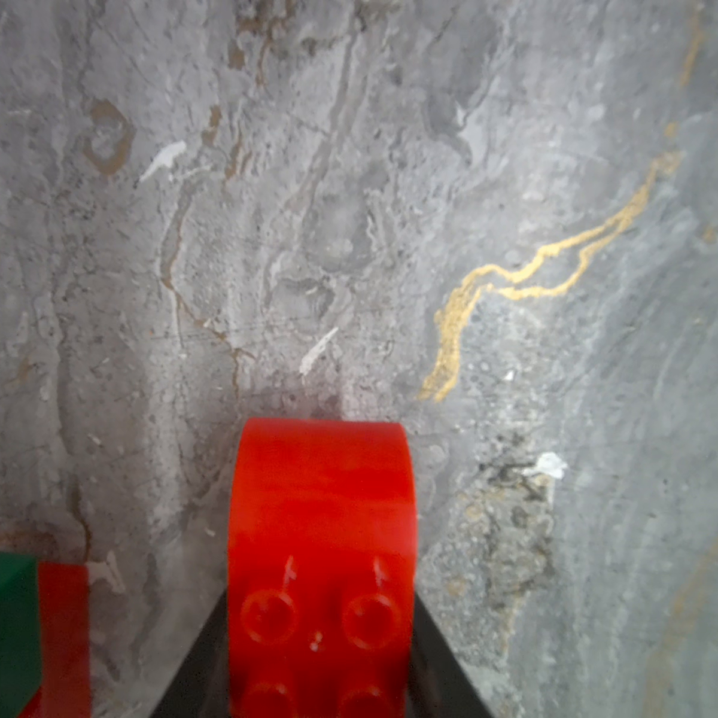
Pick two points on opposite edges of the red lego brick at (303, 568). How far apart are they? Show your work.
Actual size ≈ 3.2 cm
Edges: (228, 568), (414, 568)
Apparent size = 414 − 228 = 186 px
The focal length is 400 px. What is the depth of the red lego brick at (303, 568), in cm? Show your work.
Distance from the camera = focal length × actual size ÷ apparent size = 400 × 3.2 ÷ 186 = 6.9 cm
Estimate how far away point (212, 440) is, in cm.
10.4
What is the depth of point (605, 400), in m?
0.099
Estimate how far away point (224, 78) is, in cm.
9.0
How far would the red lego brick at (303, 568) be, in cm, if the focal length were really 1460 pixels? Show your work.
Distance from the camera = focal length × actual size ÷ apparent size = 1460 × 3.2 ÷ 186 = 25.1 cm
